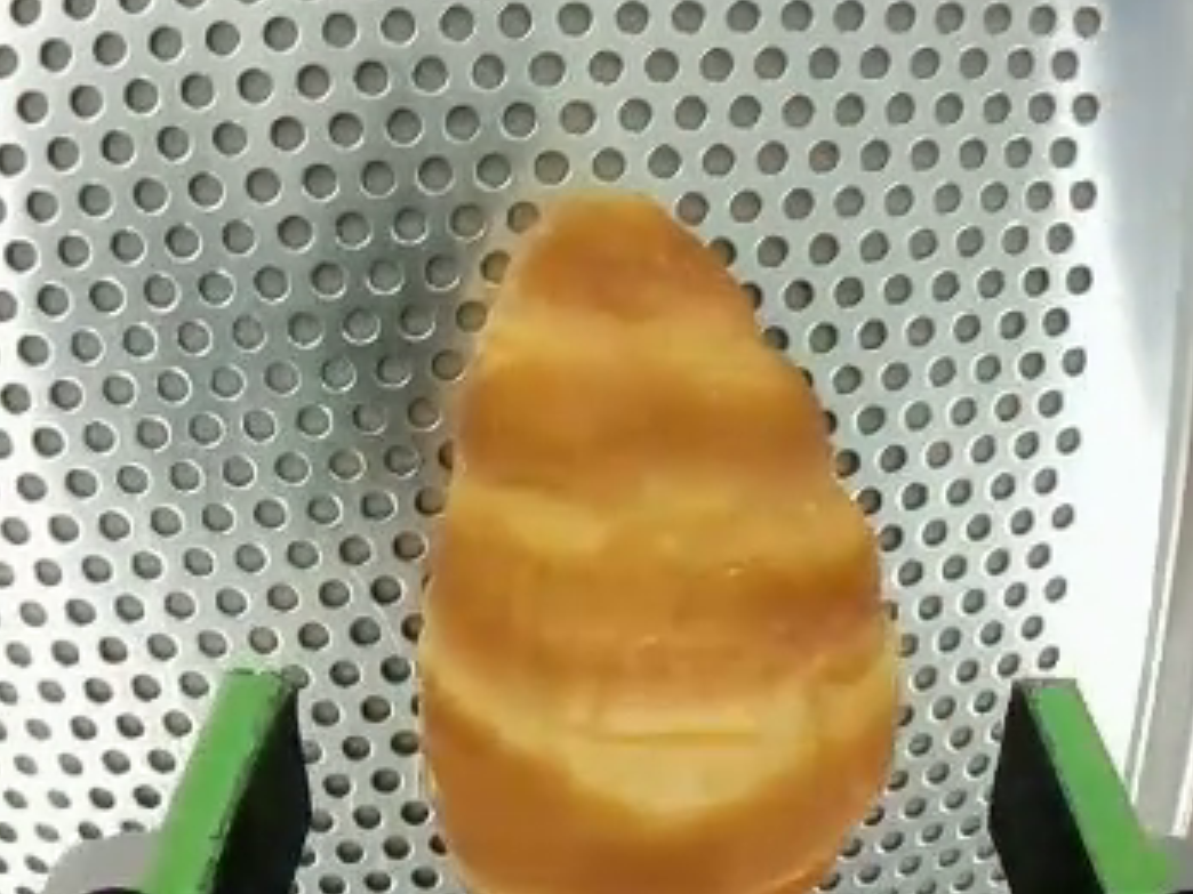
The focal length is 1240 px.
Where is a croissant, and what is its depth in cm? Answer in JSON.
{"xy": [656, 625], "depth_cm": 14.6}
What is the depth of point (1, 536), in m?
0.172
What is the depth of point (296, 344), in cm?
17.3
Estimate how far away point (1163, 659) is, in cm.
21.3
